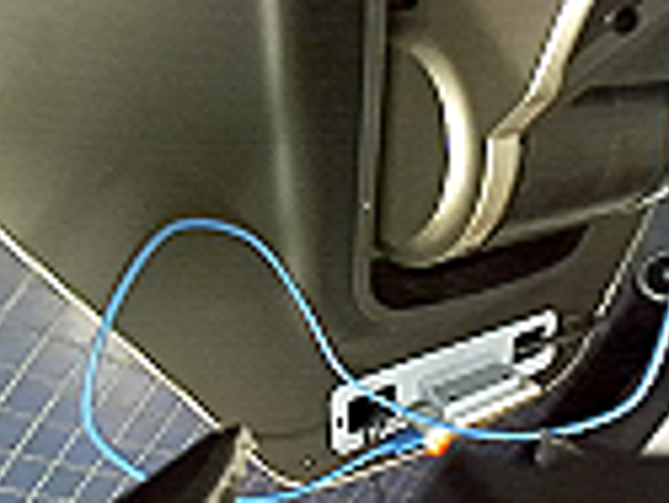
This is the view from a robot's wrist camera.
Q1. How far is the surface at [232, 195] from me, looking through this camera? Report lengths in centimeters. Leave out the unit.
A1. 24.6

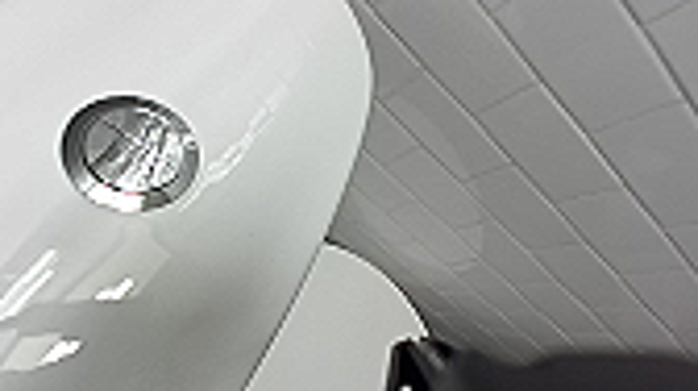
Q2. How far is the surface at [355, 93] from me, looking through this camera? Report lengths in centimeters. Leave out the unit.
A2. 28.5

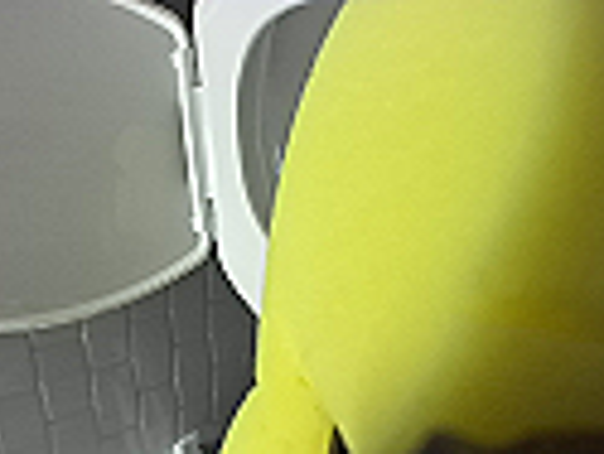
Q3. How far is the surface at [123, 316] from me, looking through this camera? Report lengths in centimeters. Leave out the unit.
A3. 81.8

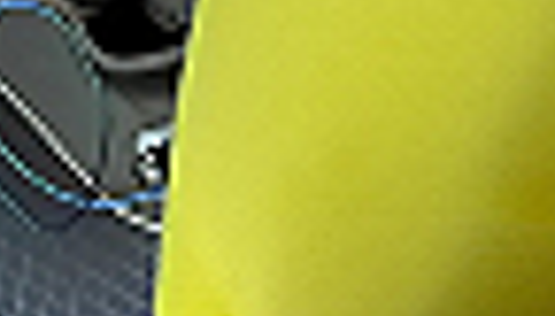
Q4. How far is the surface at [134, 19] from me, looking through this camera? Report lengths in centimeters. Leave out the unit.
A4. 50.1

